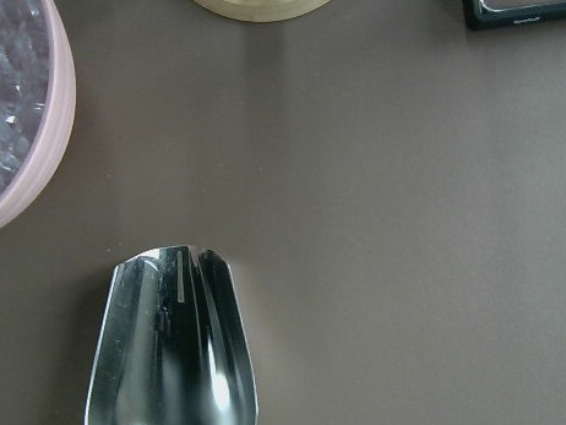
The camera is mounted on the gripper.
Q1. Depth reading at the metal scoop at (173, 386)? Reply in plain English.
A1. 0.326 m, roughly.

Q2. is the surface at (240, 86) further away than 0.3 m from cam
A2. Yes

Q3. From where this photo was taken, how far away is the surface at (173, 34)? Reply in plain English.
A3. Its depth is about 0.368 m.

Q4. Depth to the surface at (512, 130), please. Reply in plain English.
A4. 0.352 m or so.

